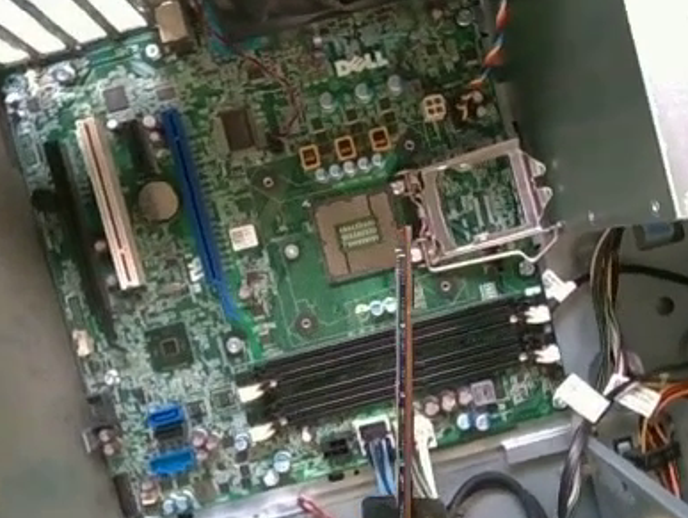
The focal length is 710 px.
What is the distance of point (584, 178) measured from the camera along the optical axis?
11.69 inches

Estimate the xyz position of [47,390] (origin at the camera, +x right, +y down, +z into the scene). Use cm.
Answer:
(-14.0, 6.2, 32.9)

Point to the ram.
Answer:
(406, 369)

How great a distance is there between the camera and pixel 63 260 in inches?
14.35

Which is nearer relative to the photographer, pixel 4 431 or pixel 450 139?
pixel 4 431

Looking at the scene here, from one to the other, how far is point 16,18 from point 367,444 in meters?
0.26

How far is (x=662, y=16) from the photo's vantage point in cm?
22.4

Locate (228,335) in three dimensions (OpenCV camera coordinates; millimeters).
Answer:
(-60, 40, 365)

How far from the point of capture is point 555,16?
283 millimetres

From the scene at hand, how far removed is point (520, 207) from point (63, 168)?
23.1cm

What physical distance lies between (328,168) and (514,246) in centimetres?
10.3

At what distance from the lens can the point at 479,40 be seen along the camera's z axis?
36.5cm

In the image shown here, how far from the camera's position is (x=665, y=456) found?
347 millimetres

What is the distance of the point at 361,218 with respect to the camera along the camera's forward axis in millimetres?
363

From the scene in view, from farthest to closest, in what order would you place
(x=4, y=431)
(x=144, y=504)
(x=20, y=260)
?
(x=144, y=504), (x=20, y=260), (x=4, y=431)

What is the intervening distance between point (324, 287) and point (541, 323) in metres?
0.11

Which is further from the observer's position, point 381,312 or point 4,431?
point 381,312

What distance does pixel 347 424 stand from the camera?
0.36 m
